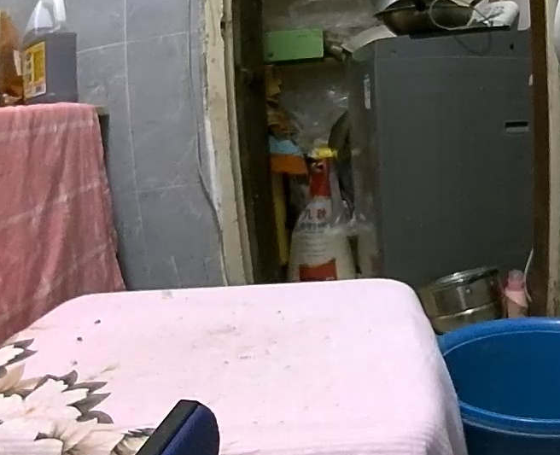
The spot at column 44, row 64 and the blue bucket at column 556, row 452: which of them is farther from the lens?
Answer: The spot at column 44, row 64.
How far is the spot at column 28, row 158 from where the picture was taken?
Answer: 682 mm.
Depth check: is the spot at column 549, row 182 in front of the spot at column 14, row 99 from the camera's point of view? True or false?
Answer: False.
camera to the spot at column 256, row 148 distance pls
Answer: 1822 mm.
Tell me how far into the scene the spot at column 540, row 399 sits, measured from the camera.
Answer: 583 mm.
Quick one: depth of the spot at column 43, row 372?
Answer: 452 mm.
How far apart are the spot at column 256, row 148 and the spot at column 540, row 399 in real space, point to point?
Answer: 1395 mm.
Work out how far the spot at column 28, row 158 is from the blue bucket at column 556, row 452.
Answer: 726 mm.
